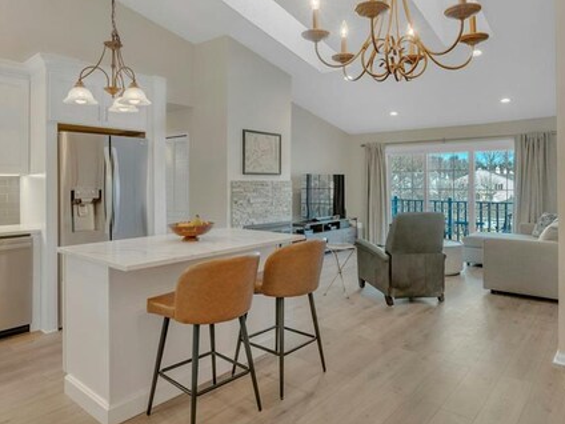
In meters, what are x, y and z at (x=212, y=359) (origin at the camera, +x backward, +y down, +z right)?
(-2.59, 0.92, -0.44)

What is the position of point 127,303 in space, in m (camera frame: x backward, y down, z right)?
(-2.27, 0.50, -0.85)

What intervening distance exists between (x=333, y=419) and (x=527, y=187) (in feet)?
18.4

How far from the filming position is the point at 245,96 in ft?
17.0

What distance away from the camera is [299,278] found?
2.47 meters

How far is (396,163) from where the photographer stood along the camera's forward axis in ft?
26.2

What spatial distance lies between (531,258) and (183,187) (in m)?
4.39

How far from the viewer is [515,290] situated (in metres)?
4.33

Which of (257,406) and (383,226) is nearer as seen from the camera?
(257,406)

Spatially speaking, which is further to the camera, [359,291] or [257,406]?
[359,291]

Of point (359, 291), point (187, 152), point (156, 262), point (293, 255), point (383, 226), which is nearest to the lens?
point (156, 262)

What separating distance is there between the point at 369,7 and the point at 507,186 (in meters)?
5.93

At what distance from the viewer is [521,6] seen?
3.61 meters

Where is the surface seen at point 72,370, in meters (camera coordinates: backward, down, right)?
(-2.52, 0.94, -1.26)

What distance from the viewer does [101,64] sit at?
13.8 ft

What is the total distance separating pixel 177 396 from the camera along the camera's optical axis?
2492 mm

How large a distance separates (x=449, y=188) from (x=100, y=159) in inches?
237

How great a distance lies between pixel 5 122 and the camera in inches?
140

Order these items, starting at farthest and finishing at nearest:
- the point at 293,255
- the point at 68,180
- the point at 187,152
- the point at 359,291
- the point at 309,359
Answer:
the point at 187,152 > the point at 359,291 > the point at 68,180 > the point at 309,359 > the point at 293,255

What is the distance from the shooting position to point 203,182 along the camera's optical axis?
5320 mm

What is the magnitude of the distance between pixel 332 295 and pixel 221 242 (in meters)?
2.22

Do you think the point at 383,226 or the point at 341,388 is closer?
the point at 341,388

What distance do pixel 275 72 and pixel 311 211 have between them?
8.47 feet
